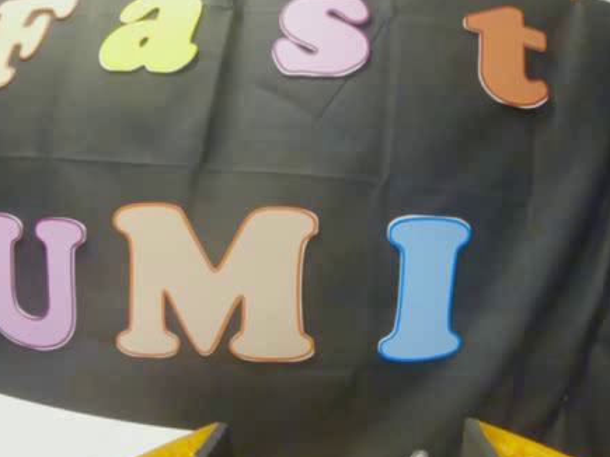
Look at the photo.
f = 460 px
<question>Depth-wise, pixel [593, 212] or the microwave at [37, 446]: which comes first?</question>
<answer>It looks like the microwave at [37, 446] is nearer.</answer>
<question>Judge whether pixel [407, 114] lies more than 1 metre away from the camera. Return a boolean.</question>
<answer>False</answer>
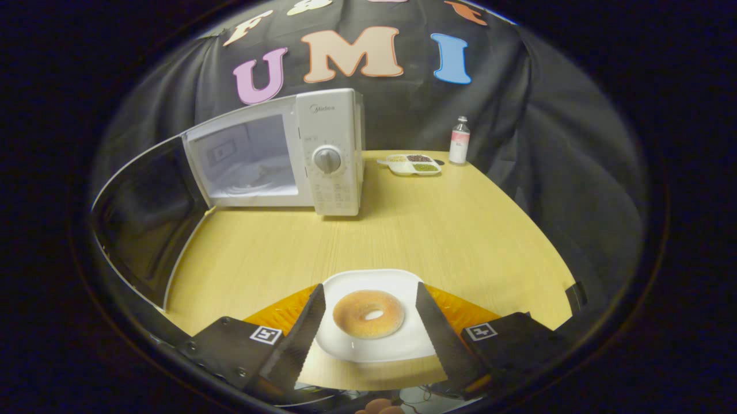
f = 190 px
<question>Depth-wise, pixel [519, 210] or the microwave at [328, 155]: which comes first?</question>
<answer>It looks like the microwave at [328, 155] is nearer.</answer>
<question>Judge whether the small bottle at [459, 141] lies more than 0.2 metres away from the camera. Return a boolean.</question>
<answer>True</answer>
